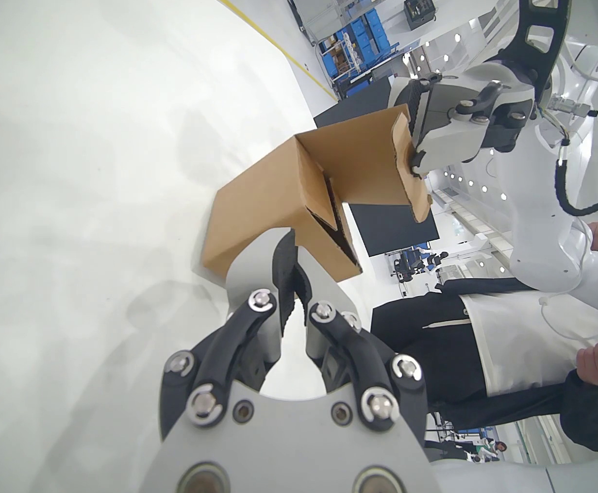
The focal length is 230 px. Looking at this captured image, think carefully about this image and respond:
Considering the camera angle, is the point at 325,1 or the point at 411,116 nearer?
the point at 411,116

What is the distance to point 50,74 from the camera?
0.11m

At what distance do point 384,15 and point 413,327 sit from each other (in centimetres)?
796.1

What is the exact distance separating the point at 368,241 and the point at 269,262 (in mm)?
1159

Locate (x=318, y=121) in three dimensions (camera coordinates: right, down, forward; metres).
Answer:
(0.091, -0.577, 1.069)

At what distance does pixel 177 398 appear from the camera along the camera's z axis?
0.200 feet

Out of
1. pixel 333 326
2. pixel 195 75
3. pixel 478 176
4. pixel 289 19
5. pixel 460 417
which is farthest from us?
pixel 478 176

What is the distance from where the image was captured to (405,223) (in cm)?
109.8

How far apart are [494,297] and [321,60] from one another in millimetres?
6975

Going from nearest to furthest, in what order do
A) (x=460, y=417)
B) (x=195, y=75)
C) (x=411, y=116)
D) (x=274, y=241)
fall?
(x=274, y=241)
(x=411, y=116)
(x=195, y=75)
(x=460, y=417)

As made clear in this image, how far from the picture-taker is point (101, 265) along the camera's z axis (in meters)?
0.11

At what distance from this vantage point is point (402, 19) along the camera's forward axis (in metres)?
5.67

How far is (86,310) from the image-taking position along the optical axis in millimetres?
99

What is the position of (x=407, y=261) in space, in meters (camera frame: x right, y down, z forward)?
(2.817, 0.394, 6.030)

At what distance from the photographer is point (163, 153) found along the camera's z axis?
0.16 m

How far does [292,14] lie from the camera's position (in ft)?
14.38

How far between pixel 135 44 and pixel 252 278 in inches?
8.59

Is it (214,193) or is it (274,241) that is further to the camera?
(214,193)

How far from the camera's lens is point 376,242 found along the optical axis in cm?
118.2

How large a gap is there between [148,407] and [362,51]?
7.82 meters

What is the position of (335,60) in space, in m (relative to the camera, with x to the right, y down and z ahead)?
(0.972, -4.913, 6.027)

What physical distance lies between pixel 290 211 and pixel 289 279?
4.3cm

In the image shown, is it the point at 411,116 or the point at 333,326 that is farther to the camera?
the point at 411,116
